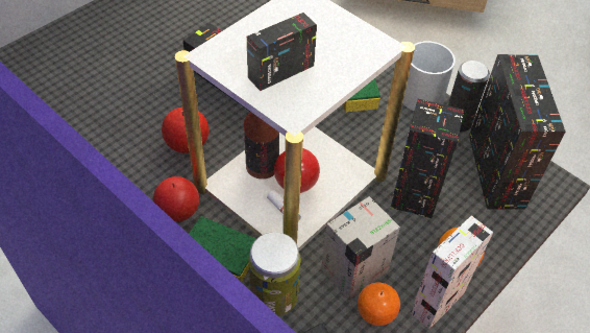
**Of the two, the mug located at [427, 81] and the box located at [450, 271], which one is farther back? Reply in plain English.**
The mug is further.

**Of the two, the jar located at [275, 271] and the sponge located at [224, 245], which one is farther back? Reply in plain English.**
The sponge is further.

**Of the two, point [111, 81] and point [165, 288], which one is farther back? Reply in plain English.**
Point [111, 81] is further.

